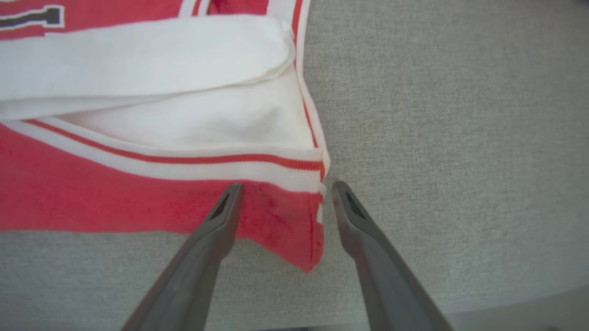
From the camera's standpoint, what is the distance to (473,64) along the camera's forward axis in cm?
12.8

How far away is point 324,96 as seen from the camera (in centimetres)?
12.2

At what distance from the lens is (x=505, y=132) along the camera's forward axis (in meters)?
0.126

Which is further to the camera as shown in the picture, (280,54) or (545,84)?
(545,84)

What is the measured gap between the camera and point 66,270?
115 millimetres

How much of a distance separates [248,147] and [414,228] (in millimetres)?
99

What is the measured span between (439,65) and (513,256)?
11.8cm

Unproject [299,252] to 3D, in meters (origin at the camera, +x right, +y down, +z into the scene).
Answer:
(0.002, 0.036, 0.118)

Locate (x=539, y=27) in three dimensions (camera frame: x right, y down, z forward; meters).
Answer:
(0.157, -0.100, 0.134)

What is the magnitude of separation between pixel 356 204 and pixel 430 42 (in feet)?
0.360

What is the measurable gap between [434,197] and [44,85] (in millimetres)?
207

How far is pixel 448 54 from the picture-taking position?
0.128m

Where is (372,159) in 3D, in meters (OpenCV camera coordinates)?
(0.041, -0.013, 0.122)

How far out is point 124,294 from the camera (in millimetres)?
117

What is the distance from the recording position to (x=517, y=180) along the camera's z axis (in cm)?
12.5

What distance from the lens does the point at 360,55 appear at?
0.124m

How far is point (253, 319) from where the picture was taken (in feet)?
0.401

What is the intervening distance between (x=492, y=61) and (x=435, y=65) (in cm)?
3.8

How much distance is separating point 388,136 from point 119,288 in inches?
6.52
